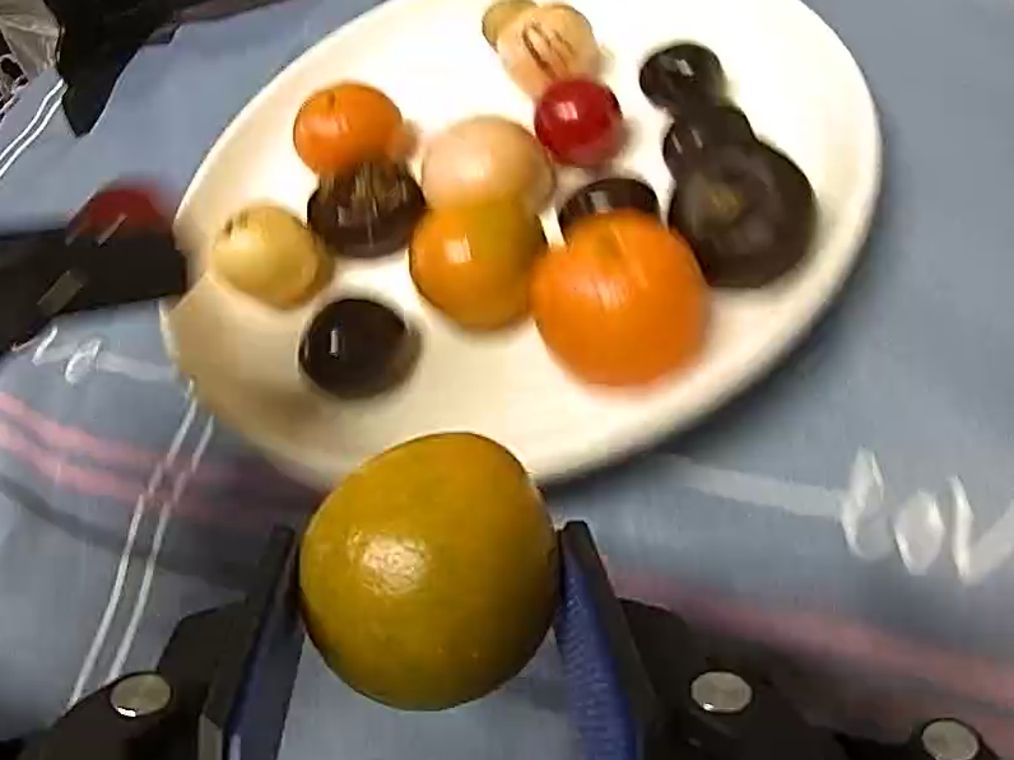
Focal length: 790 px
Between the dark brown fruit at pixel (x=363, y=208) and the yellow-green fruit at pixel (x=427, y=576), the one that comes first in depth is the yellow-green fruit.
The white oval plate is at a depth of 13 inches.
